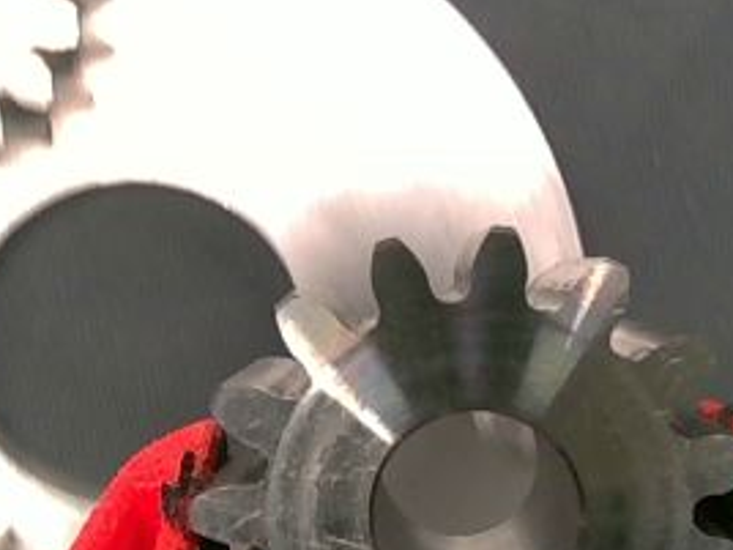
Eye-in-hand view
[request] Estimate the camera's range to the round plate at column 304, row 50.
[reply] approx. 15.4cm
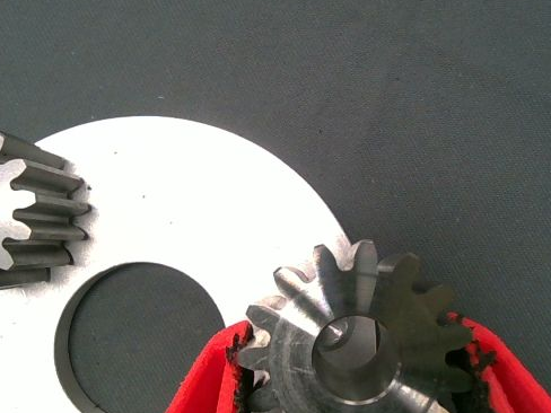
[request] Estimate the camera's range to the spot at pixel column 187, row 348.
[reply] approx. 13.4cm
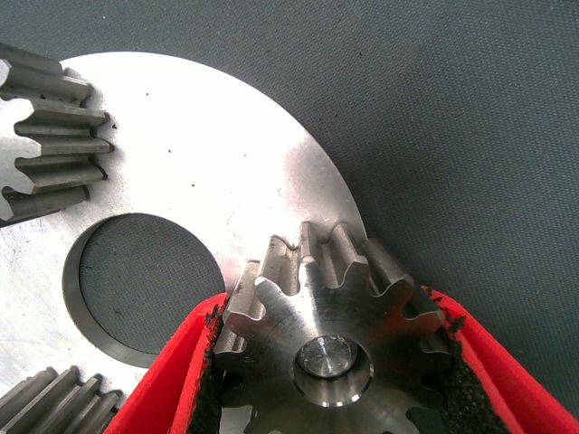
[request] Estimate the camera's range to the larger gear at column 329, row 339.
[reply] approx. 7.5cm
